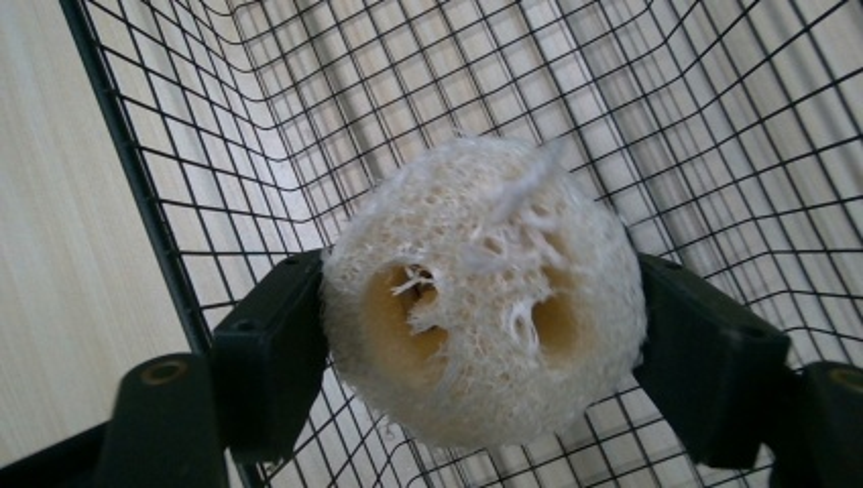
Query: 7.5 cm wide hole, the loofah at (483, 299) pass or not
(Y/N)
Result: Y
